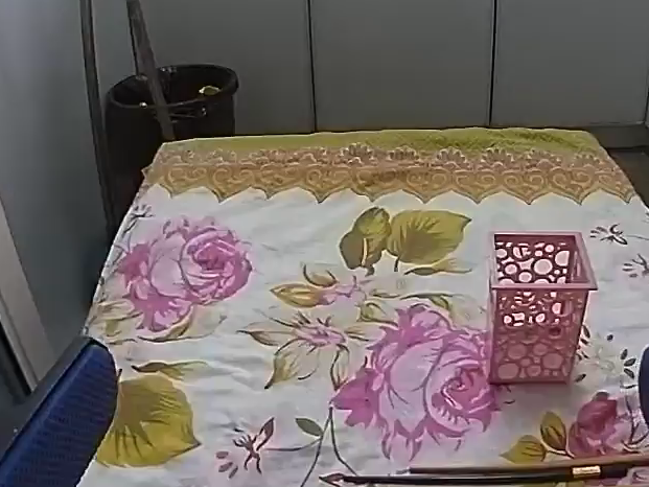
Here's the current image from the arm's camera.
Measured end to end, the pink perforated holder is approximately twelve centimetres.
The scene depth at the black bin is one hundred twelve centimetres.
Judging by eye, the flowered cloth is fifty-six centimetres from the camera.
The camera's distance to the pink perforated holder comes out to forty-seven centimetres.
The Euclidean distance from the pink perforated holder at (540, 338) to the black bin at (134, 125) measures eighty-nine centimetres.
